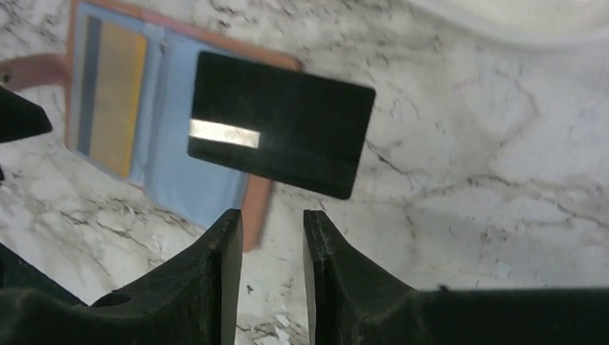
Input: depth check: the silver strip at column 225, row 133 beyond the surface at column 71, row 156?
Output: No.
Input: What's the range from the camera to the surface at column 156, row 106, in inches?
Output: 8.8 in.
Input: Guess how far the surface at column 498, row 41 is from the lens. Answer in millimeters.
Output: 156 mm.
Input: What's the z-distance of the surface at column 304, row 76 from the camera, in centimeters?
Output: 18.8 cm.
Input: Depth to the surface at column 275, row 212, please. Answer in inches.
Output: 8.6 in.
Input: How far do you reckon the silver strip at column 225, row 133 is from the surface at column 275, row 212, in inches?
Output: 1.9 in.
